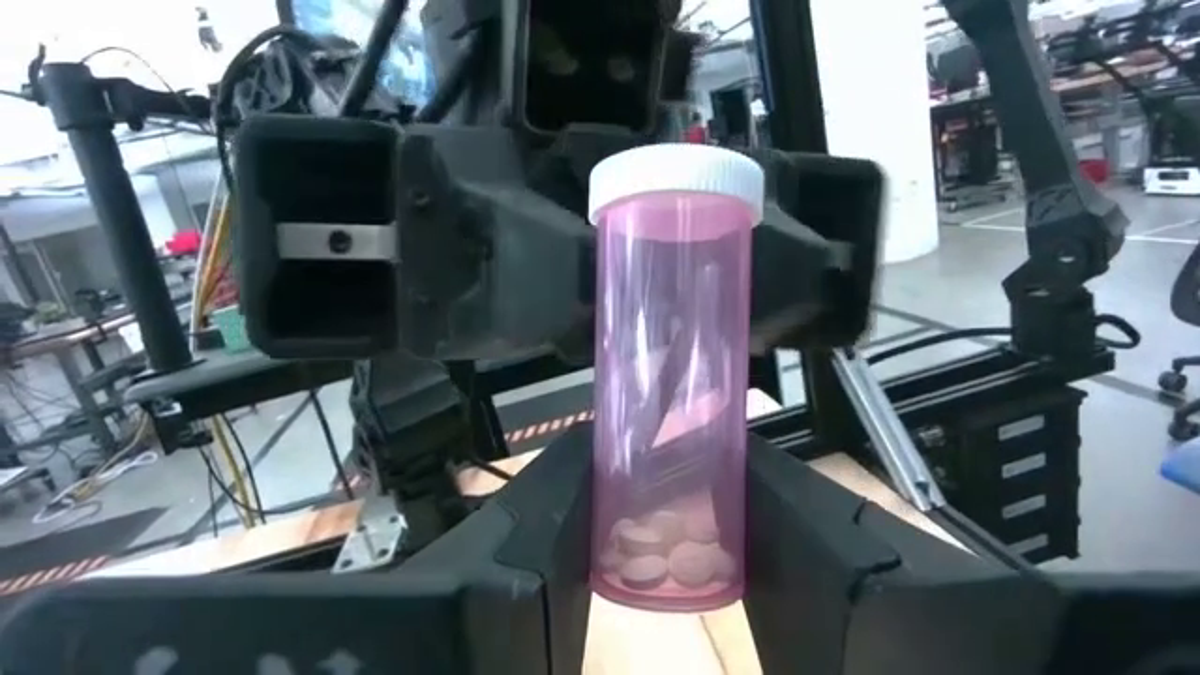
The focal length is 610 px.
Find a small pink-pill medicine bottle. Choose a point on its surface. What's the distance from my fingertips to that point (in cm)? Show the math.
Where the fingertips would meet: pixel (661, 449), depth ~ 11.0 cm
Small pink-pill medicine bottle: pixel (677, 190), depth ~ 8.6 cm
Ahead = object depth - fingertip depth = 8.6 - 11.0 = -2.4 cm
Right of the fingertips ~ 0.0 cm
Down from the fingertips ~ -4.1 cm
Total distance = sqrt(ahead**2 + right**2 + down**2) = sqrt((-2.4)**2 + 0.0**2 + (-4.1)**2) = 4.8 cm
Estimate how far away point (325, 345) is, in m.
0.171
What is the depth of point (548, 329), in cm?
10.5
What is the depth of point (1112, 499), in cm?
161.1
